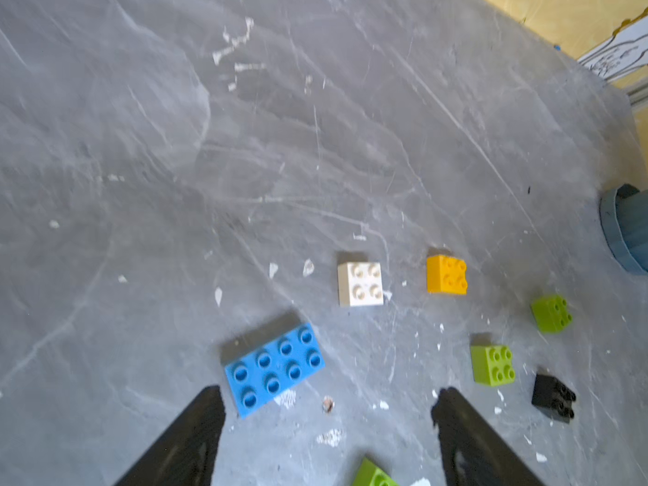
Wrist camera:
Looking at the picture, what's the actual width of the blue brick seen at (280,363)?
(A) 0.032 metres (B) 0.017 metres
A
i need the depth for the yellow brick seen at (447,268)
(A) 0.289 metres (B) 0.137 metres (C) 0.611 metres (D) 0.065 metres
A
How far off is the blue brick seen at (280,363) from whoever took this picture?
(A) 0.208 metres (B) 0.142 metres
A
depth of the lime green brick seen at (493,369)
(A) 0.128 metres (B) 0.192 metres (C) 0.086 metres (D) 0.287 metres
D
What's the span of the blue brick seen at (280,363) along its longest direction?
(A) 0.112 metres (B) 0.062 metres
B
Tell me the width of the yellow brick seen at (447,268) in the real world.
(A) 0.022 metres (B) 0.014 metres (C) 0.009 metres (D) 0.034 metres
D
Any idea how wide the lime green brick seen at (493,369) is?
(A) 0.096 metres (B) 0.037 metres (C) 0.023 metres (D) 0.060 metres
B
